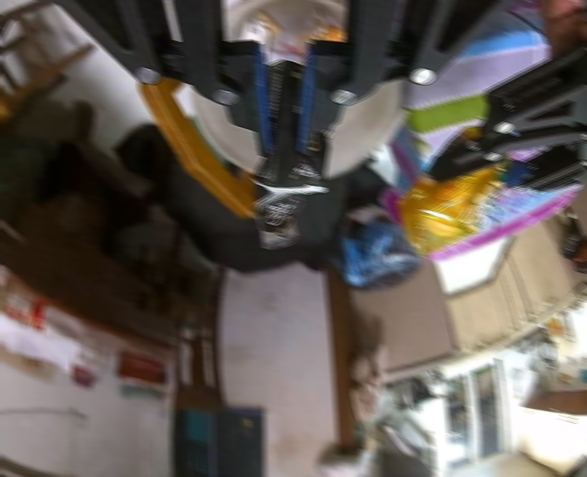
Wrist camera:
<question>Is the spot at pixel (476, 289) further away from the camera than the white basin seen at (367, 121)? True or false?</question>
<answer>True</answer>
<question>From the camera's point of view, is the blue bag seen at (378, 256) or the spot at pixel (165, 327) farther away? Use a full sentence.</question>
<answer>Looking at the spot at pixel (165, 327) and the blue bag seen at (378, 256), the one further back is the blue bag seen at (378, 256).</answer>
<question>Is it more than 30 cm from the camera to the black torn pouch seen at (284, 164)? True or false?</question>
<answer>False</answer>
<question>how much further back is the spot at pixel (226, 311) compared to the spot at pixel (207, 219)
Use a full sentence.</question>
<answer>Along the viewing axis, the spot at pixel (226, 311) lies beyond the spot at pixel (207, 219) by 46.4 cm.</answer>
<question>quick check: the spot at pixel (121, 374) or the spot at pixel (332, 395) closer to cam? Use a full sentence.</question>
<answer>Of the two, the spot at pixel (121, 374) and the spot at pixel (332, 395), the one nearest the camera is the spot at pixel (332, 395).</answer>
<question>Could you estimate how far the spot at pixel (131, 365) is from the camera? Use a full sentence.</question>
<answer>As far as I can tell, the spot at pixel (131, 365) is 121.4 cm from the camera.</answer>
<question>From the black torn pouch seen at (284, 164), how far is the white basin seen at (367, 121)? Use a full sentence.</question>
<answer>The direct distance between the black torn pouch seen at (284, 164) and the white basin seen at (367, 121) works out to 28.9 cm.</answer>
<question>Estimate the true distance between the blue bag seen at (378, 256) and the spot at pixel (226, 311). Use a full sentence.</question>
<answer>A string stretched from the blue bag seen at (378, 256) to the spot at pixel (226, 311) would measure 94.8 cm.</answer>
